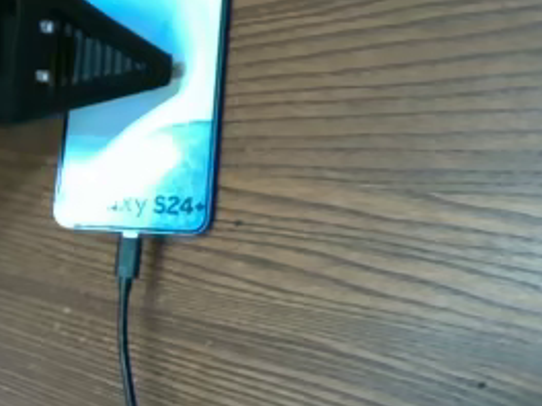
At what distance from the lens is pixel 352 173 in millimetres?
300

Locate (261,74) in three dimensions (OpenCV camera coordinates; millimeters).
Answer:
(-4, -64, 332)

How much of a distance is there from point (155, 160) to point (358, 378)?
146mm

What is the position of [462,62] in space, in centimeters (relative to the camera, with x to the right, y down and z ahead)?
(8.3, -6.1, 28.2)

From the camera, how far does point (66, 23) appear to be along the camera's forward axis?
29.4 cm

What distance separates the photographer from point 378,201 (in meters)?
0.292

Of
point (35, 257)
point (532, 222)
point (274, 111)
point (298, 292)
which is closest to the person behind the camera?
point (532, 222)

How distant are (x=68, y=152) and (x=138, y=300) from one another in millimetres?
84

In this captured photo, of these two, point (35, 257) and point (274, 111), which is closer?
point (274, 111)

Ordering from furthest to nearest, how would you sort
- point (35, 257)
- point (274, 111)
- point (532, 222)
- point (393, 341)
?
point (35, 257)
point (274, 111)
point (393, 341)
point (532, 222)

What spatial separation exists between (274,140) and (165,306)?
10.1 centimetres

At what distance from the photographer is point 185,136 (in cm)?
33.5

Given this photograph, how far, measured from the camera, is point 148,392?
33.8 centimetres

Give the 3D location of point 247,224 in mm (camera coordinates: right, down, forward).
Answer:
(-11, 10, 323)

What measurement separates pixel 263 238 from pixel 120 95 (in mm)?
95

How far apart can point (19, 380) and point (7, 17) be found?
209 millimetres

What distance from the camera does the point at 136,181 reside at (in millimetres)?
339

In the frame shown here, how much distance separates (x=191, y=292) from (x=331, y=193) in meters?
0.088

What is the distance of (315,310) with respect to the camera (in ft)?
0.984

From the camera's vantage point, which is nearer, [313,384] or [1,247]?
[313,384]

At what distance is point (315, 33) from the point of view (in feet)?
1.052

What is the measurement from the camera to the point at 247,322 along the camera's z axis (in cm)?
31.6

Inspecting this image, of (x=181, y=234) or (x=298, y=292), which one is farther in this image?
(x=181, y=234)
